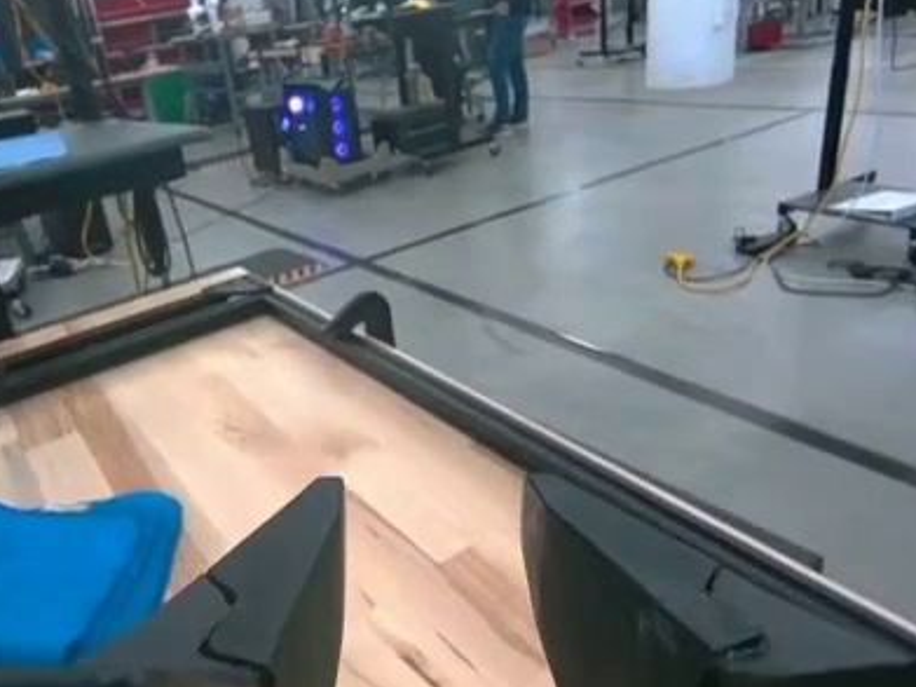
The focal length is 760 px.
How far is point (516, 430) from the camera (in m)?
0.529
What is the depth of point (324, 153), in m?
4.989
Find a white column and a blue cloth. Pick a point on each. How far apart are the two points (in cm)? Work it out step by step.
White column: pixel (689, 29), depth ~ 556.5 cm
Blue cloth: pixel (48, 580), depth ~ 44.5 cm
Difference in the image plane ~ 371.6 cm
Depth difference = 556.5 - 44.5 = 512.0 cm
Total distance = sqrt(difference in the image plane**2 + depth difference**2) = sqrt(371.6**2 + 512.0**2) = 632.6 cm
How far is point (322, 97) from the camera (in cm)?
484.1
